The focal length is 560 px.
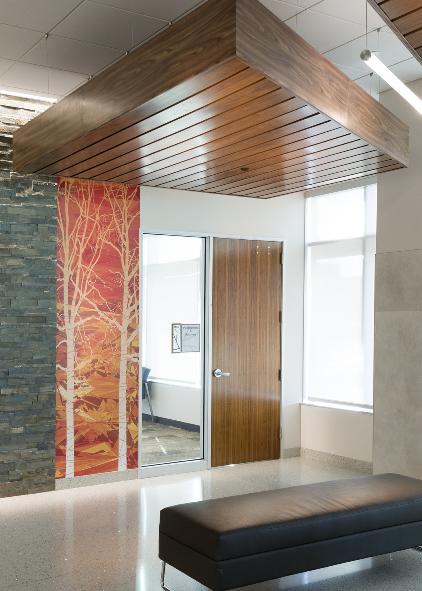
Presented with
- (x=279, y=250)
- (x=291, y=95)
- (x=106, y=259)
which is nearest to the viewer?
(x=291, y=95)

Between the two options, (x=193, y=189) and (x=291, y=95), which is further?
(x=193, y=189)

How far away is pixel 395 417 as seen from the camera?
16.0 feet

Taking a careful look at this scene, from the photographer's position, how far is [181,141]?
12.7 feet

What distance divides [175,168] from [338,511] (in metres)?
2.90

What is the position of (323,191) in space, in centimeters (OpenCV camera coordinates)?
(138, -128, 692)

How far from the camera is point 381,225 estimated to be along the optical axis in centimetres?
517

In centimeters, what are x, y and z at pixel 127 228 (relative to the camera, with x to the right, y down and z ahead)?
(-88, -71, 596)

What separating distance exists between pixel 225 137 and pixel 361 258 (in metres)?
3.20

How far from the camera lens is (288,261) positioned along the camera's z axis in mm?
7016

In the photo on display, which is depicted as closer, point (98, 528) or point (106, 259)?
point (98, 528)

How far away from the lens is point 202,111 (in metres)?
3.29

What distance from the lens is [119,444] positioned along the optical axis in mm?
5840

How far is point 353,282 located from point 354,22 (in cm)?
321

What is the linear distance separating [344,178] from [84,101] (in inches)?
95.1

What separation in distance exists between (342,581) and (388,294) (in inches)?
95.8

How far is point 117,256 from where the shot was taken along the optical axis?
232 inches

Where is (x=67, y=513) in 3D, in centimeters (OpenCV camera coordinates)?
(-123, 187, 481)

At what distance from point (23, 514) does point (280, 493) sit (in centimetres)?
243

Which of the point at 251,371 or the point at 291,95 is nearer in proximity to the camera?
the point at 291,95

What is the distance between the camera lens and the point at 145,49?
128 inches

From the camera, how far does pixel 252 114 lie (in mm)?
3326

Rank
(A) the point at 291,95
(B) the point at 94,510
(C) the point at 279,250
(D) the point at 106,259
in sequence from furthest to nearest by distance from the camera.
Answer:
(C) the point at 279,250, (D) the point at 106,259, (B) the point at 94,510, (A) the point at 291,95
